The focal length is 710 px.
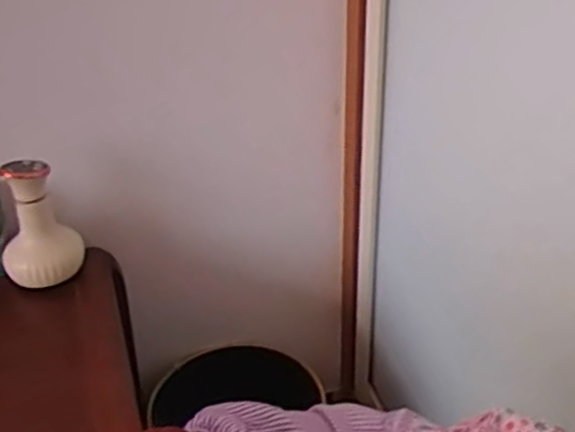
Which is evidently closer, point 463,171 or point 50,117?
point 50,117

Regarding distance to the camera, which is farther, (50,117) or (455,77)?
(455,77)

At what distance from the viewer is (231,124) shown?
86.3cm

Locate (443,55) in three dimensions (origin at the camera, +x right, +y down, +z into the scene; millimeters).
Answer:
(193, -199, 862)

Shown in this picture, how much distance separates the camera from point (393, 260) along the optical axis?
1.048 metres

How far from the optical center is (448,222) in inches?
39.74

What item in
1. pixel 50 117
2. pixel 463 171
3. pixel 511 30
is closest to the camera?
pixel 50 117

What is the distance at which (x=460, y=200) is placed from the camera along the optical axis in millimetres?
986

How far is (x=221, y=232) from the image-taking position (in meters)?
1.015

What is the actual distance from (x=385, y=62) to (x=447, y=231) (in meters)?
0.285

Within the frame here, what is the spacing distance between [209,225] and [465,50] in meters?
0.420

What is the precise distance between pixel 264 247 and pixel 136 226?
0.193 metres

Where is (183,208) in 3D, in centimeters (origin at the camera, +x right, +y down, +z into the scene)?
(-13.7, -1.1, 95.6)

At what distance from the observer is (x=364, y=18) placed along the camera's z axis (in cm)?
84.5

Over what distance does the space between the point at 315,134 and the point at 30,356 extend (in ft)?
1.399

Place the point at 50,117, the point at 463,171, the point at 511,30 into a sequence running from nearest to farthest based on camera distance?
the point at 50,117, the point at 511,30, the point at 463,171

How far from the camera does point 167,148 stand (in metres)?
0.859

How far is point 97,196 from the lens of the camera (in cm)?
90.6

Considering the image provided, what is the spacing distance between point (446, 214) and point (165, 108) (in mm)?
432

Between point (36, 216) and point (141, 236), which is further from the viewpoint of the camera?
point (141, 236)

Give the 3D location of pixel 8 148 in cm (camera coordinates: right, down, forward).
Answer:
(-30.6, -7.5, 79.8)

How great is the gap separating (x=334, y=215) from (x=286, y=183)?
0.341ft

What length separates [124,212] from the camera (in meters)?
0.938
